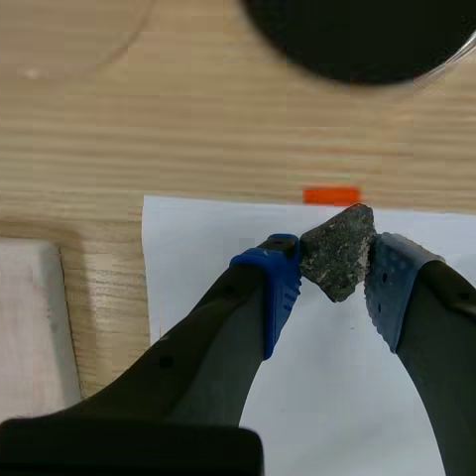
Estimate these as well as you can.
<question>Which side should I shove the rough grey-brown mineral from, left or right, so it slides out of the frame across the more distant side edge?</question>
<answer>Right.</answer>
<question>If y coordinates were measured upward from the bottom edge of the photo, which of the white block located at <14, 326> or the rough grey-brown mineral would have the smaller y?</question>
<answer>The white block.</answer>
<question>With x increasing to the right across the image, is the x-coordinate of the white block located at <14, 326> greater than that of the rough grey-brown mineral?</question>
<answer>No.</answer>
